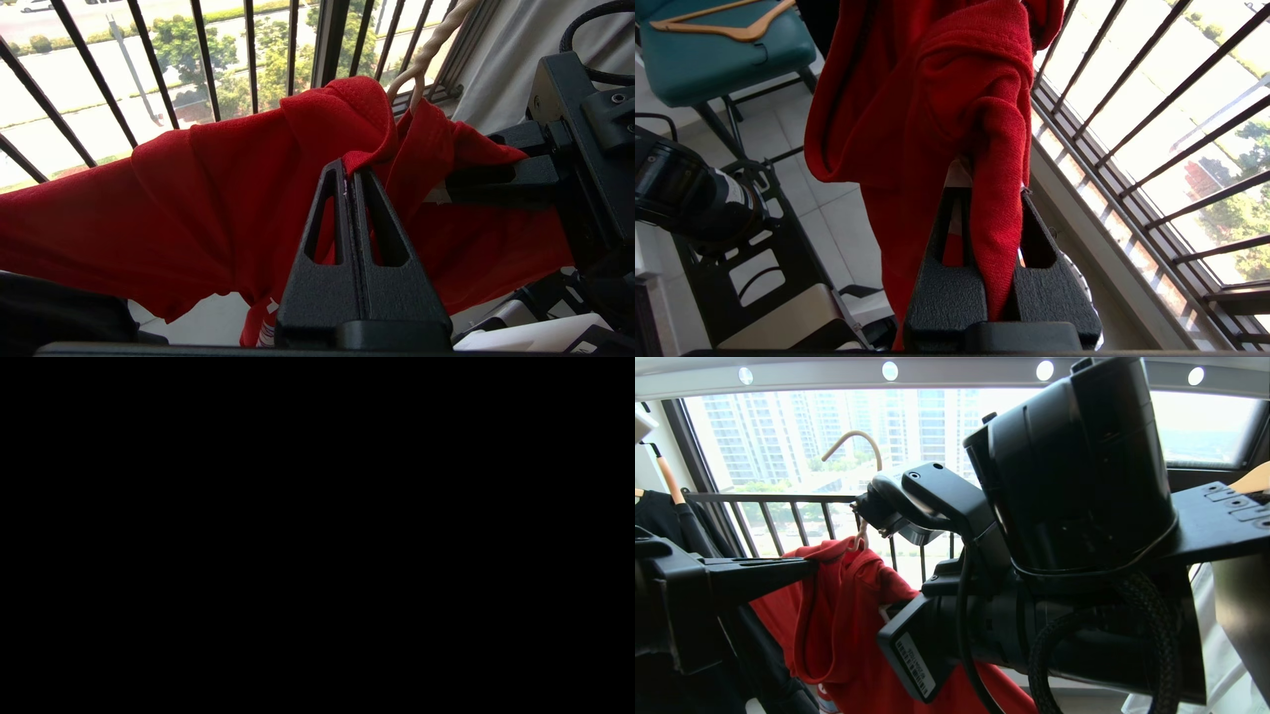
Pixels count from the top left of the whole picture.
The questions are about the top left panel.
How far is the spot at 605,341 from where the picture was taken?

Approximately 10.2 inches

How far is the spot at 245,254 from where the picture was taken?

Approximately 7.7 inches

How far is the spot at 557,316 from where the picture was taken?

Approximately 21.6 inches

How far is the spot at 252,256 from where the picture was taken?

Approximately 7.7 inches

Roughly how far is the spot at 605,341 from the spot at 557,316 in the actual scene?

Approximately 13.9 inches

